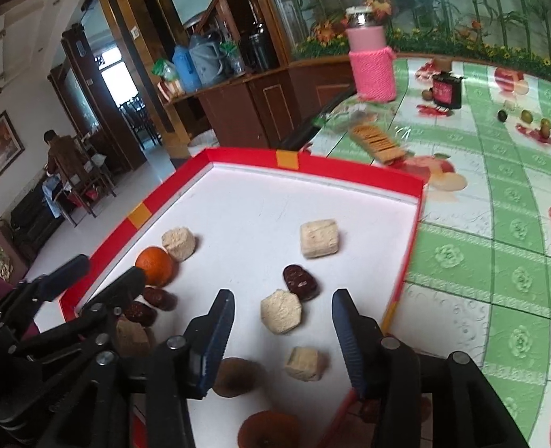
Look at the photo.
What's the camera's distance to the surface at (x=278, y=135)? That's 146.0cm.
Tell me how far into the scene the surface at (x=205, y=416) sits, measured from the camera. 11.3cm, roughly.
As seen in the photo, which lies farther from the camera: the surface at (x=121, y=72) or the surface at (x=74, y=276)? The surface at (x=121, y=72), I'd say.
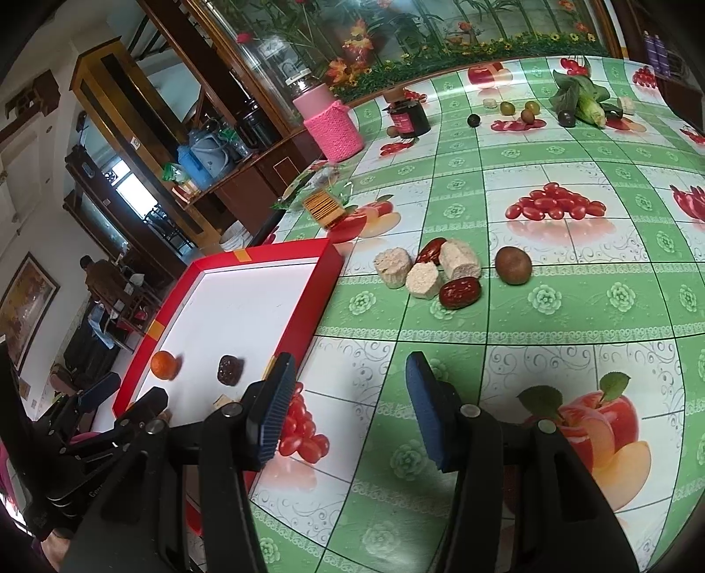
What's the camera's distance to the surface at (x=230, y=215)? That's 197.5cm.
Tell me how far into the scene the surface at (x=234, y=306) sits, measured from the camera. 28.0cm, roughly.
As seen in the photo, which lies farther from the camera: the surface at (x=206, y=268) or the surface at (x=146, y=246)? The surface at (x=146, y=246), I'd say.
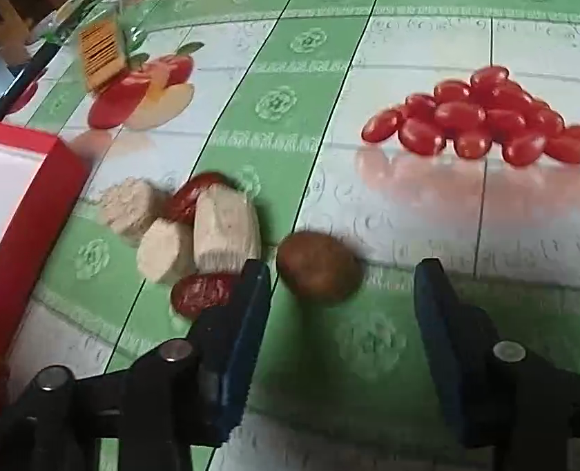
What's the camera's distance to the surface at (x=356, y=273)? That's 13.9cm.
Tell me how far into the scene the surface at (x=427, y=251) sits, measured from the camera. 13.9cm, roughly.
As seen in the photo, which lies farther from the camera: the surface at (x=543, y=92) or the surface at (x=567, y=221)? The surface at (x=543, y=92), I'd say.
